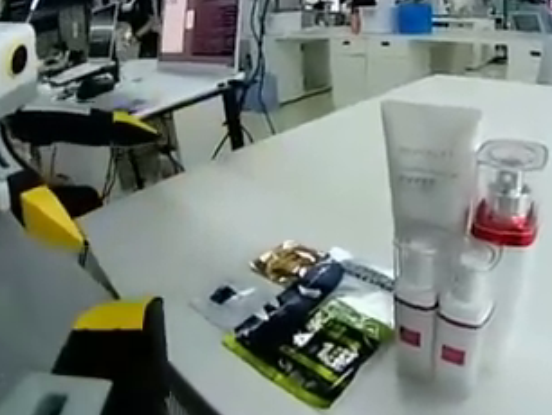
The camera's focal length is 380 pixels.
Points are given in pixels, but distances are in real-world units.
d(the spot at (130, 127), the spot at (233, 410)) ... 236 mm
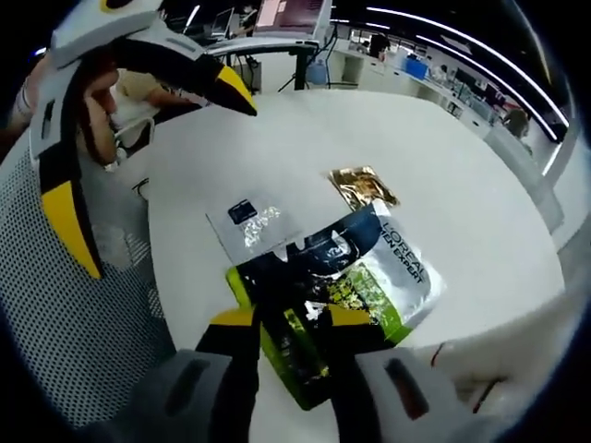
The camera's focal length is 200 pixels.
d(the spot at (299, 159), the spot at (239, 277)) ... 151 mm
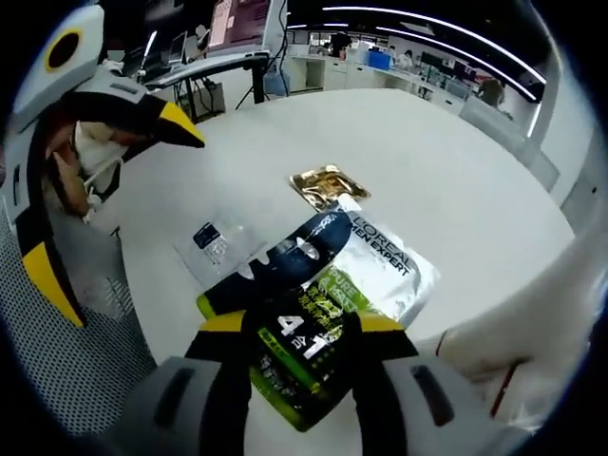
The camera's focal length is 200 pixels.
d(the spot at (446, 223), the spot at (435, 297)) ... 94 mm
